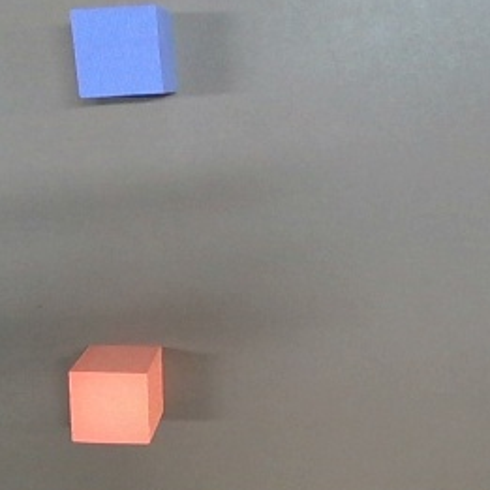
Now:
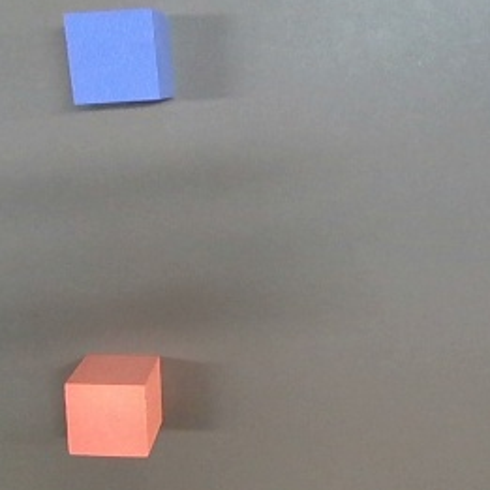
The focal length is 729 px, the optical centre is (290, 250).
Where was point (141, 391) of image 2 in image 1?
[143, 380]
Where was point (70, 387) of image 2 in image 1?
[73, 375]
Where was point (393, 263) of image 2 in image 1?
[390, 255]
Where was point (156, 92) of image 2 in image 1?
[160, 87]
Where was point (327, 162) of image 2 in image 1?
[325, 156]
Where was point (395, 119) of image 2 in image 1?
[391, 114]
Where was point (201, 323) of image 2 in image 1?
[202, 314]
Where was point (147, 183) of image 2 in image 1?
[150, 176]
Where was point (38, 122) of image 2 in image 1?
[44, 117]
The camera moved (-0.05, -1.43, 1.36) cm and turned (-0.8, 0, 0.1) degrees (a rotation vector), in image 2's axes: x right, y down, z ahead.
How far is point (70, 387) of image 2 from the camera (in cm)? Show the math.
In image 1: (73, 375)
Lens distortion: small
Corrected for the turn = (73, 375) rotated by (0.8, 0, -0.1) degrees = (74, 365)
Parallax in y = 365 − 387 = -22 px
Pixels from centre = 365 − 250 = 115 px
Depth = (focal length × move down − pixels from centre × move ahead) ÷ parallax = (729 × (-1.43) − 115 × 1.36) ÷ (-22) = (-1042.47 − 156.4) ÷ (-22) = -1198.87 ÷ (-22) = 54.5 cm
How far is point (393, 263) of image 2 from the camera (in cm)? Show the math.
In image 1: (390, 255)
Lens distortion: small
Corrected for the turn = (390, 255) rotated by (0.8, 0, -0.1) degrees = (390, 245)
Parallax in y = 245 − 263 = -18 px
Pixels from centre = 245 − 250 = -5 px
Depth = (focal length × move down − pixels from centre × move ahead) ÷ parallax = (729 × (-1.43) − (-5) × 1.36) ÷ (-18) = (-1042.47 − (-6.8)) ÷ (-18) = -1035.67 ÷ (-18) = 57.5 cm
